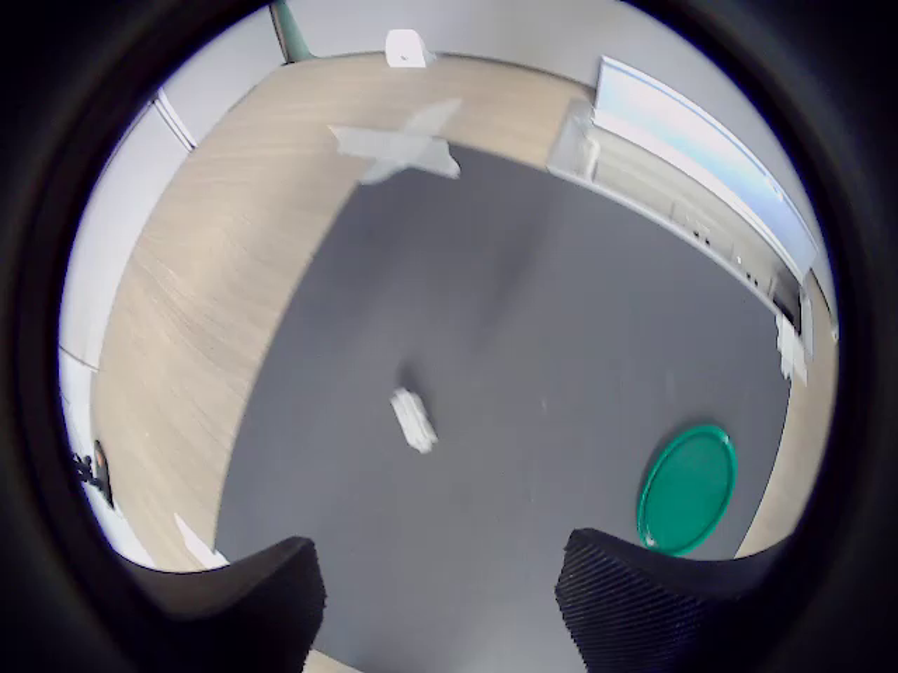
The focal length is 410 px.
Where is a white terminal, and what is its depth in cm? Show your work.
Location: (414, 419)
Edge pixels: (400, 388), (427, 452)
Size in pixels = sqrt((427 - 400)^2 + (452 - 388)^2) = 69 px
Physical size: about 3.4 cm
Distance = focal length * physical size / size in pixels = 410 * 3.4 / 69 = 20.2 cm
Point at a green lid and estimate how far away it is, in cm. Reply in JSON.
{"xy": [685, 491], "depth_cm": 18.0}
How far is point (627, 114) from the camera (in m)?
0.234
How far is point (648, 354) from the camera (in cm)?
20.4
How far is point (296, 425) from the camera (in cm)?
21.5
